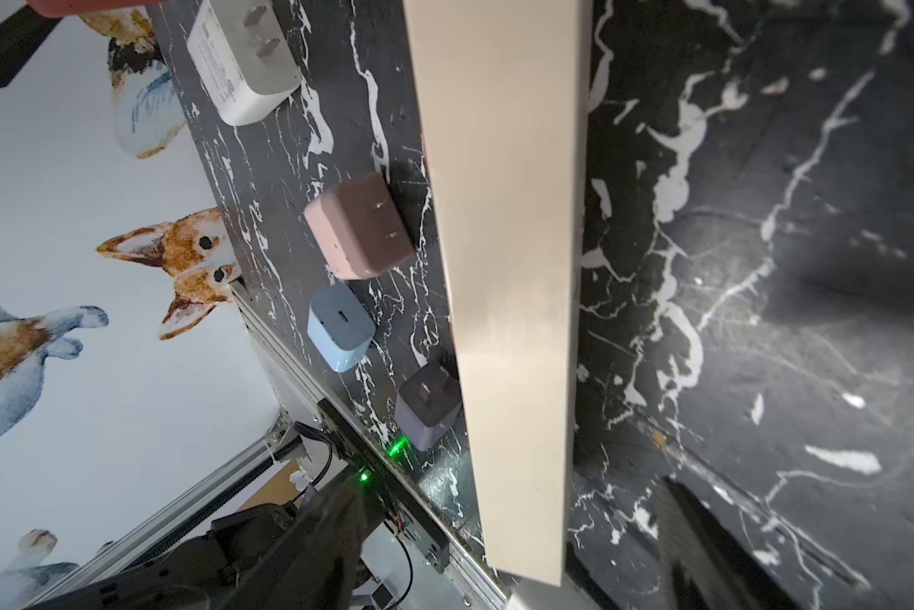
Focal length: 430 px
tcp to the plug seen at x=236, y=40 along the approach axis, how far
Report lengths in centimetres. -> 15.0 centimetres
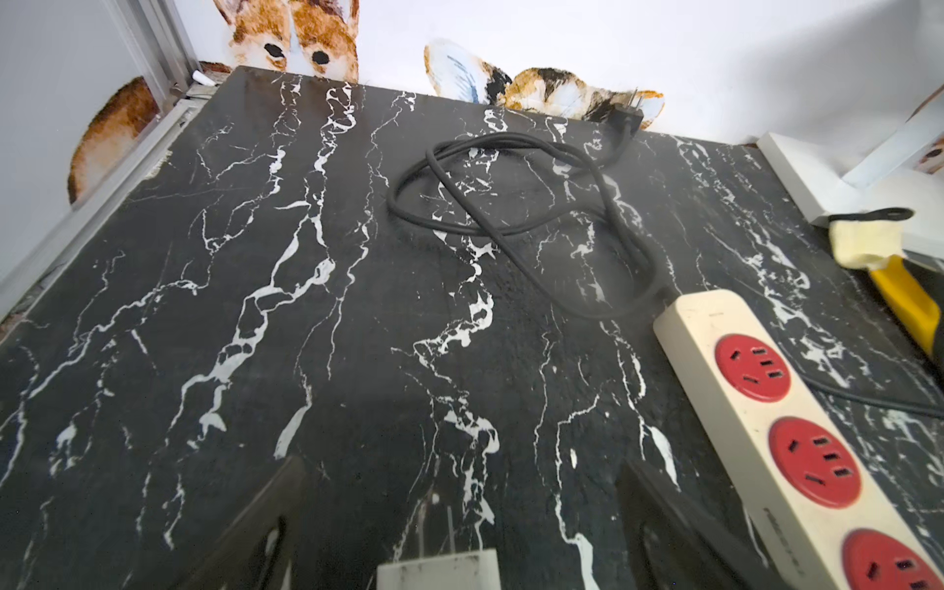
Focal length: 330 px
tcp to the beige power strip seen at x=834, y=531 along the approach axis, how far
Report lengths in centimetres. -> 2.0 centimetres
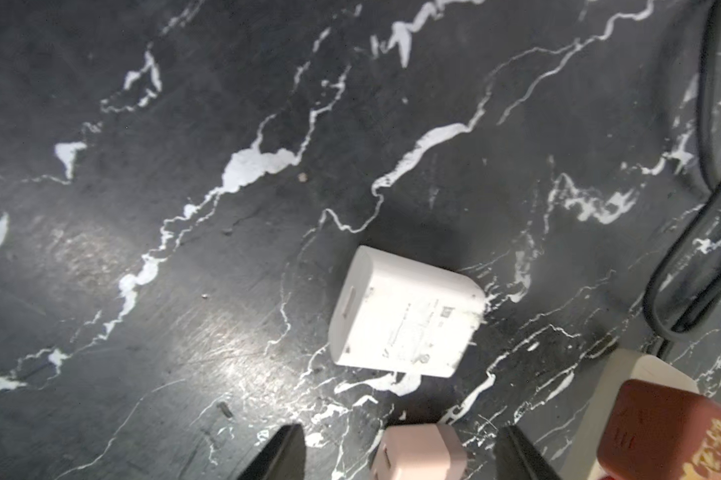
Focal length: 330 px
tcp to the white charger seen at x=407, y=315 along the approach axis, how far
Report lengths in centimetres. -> 5.1 centimetres
